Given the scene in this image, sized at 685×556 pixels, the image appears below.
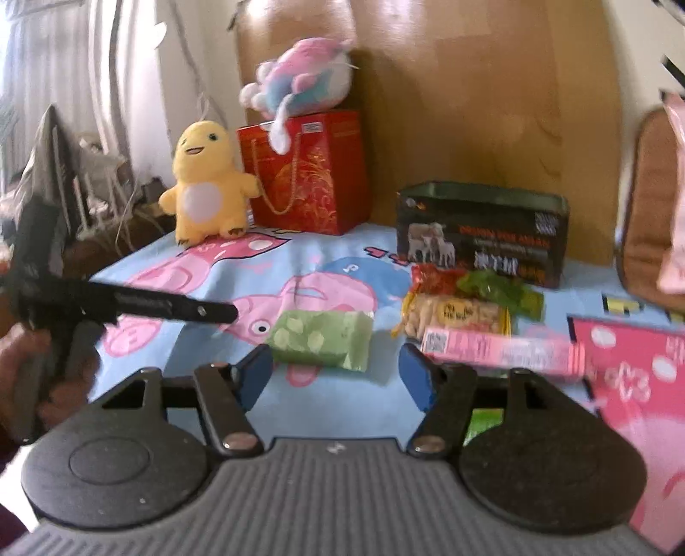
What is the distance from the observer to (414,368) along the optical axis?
0.326 ft

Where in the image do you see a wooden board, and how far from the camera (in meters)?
[471, 85], 0.333 meters

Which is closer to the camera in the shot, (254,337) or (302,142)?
(254,337)

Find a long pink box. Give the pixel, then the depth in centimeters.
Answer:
(505, 353), 17.0 centimeters

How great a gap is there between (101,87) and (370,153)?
990 mm

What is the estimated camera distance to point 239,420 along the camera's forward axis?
0.209 ft

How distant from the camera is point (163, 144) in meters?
0.675

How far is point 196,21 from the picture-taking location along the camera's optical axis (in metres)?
0.563

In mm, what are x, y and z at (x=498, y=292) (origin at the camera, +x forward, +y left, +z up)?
(254, -143, -13)

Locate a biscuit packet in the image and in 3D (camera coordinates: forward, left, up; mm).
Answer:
(454, 314), at (223, -87, -27)

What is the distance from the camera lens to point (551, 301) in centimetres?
25.5

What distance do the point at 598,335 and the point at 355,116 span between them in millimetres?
450

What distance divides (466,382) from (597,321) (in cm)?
23.7

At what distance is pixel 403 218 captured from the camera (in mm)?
352

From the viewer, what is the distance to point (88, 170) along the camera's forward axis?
62.6 cm

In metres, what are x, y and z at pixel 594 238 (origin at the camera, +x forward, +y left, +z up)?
(0.316, -0.341, 0.052)

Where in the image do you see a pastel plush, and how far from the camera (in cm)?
(299, 77), 38.0 cm

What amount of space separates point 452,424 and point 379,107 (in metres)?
0.484

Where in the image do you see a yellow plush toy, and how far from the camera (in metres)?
[203,181], 0.475 metres

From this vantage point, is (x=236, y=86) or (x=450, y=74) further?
(x=236, y=86)

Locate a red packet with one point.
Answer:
(436, 278)

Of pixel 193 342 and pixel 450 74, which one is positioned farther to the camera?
pixel 450 74

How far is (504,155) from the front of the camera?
0.353 m
